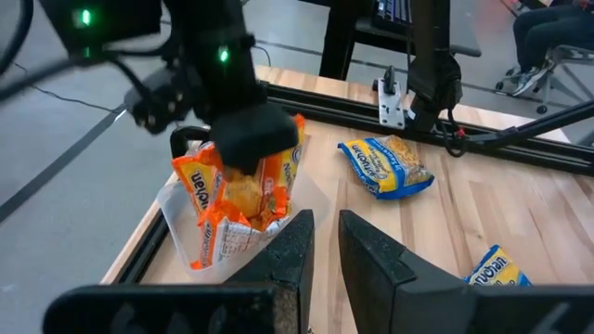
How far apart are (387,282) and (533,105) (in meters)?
3.21

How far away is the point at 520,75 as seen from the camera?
2.56 metres

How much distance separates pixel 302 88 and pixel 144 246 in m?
0.46

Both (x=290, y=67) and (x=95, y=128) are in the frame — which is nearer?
(x=95, y=128)

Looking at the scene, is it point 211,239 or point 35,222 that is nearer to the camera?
point 211,239

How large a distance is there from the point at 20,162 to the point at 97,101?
0.58 meters

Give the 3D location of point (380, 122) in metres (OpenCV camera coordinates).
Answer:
(0.158, -0.092, 0.591)

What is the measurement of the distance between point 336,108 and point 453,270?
0.37 meters

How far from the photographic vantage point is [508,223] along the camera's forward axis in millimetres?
477

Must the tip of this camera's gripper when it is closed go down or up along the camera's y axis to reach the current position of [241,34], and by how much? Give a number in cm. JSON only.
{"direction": "up", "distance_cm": 12.3}

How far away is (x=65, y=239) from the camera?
125.2cm

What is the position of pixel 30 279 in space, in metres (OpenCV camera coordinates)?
(-1.024, 0.418, 1.131)

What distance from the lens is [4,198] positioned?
1356 millimetres

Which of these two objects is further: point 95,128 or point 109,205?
point 95,128

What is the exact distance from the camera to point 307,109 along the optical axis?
60.1 cm

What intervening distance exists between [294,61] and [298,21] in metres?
0.86

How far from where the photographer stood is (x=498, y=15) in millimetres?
4204

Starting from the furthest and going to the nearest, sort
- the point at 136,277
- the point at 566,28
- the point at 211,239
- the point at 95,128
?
the point at 566,28, the point at 95,128, the point at 136,277, the point at 211,239

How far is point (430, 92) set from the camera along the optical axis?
511 mm

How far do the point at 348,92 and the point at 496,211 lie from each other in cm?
38.1

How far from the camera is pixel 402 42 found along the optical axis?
834 millimetres

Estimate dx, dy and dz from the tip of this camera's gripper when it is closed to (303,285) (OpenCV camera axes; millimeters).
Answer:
(-9, 6, -44)

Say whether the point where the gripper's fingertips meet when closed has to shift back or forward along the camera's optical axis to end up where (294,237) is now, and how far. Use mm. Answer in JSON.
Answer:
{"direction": "back", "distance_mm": 29}

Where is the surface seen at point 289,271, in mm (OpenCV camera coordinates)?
(-2, 21, 62)

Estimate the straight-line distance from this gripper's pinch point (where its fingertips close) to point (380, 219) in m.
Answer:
0.36

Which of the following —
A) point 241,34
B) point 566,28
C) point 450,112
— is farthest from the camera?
point 566,28

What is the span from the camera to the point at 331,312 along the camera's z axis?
0.35 m
